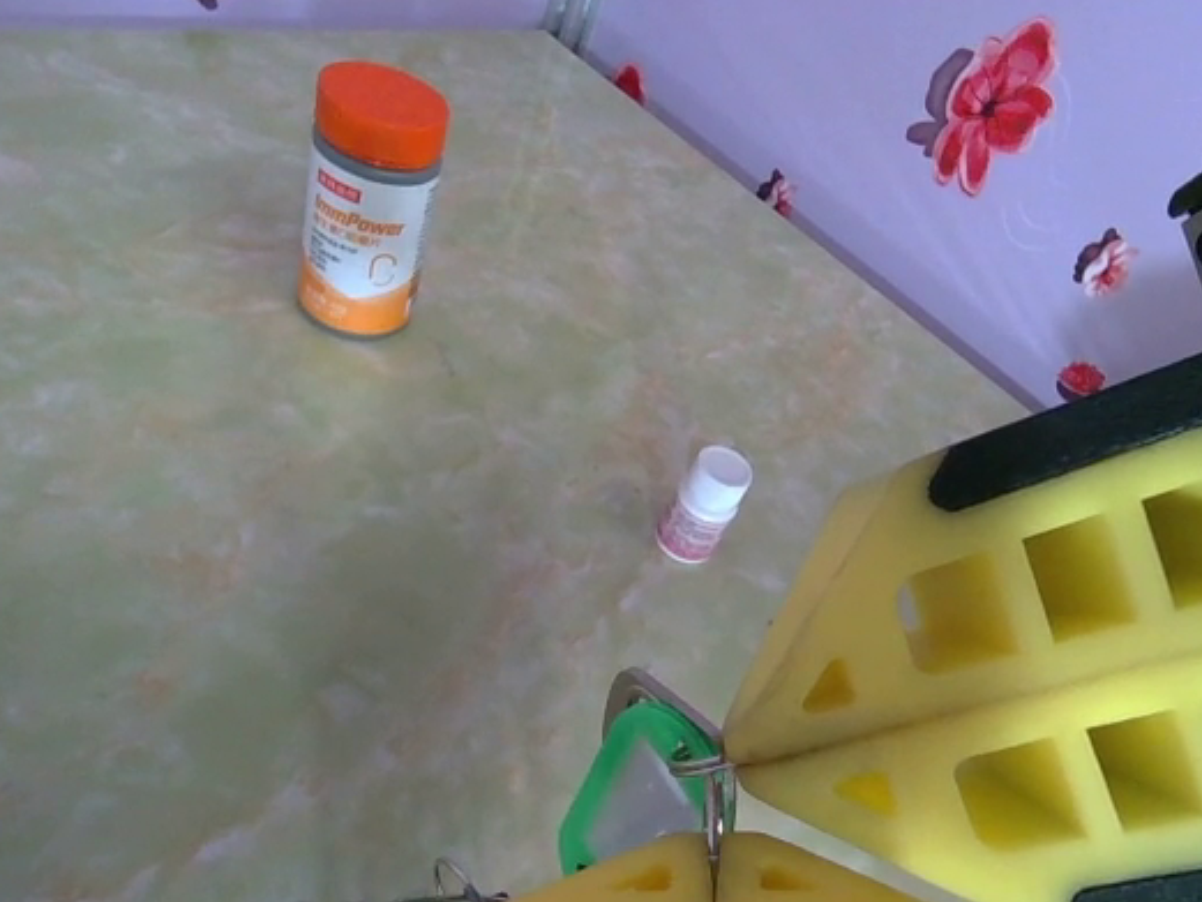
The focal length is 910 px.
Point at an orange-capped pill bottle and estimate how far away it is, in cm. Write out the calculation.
Position in the image: (377, 116)
Edge pixels: (360, 336), (386, 65)
Size in pixels = sqrt((386 - 360)^2 + (336 - 65)^2) = 272 px
Physical size ≈ 11.5 cm
Distance from the camera = focal length * physical size / size in pixels = 910 * 11.5 / 272 = 38.5 cm
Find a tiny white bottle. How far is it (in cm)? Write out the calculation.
Position in the image: (707, 506)
Edge pixels: (674, 559), (735, 451)
Size in pixels = sqrt((735 - 674)^2 + (559 - 451)^2) = 124 px
Physical size ≈ 5.7 cm
Distance from the camera = focal length * physical size / size in pixels = 910 * 5.7 / 124 = 41.8 cm
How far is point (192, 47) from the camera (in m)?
0.53
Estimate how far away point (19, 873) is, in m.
0.24
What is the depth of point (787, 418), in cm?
52.7
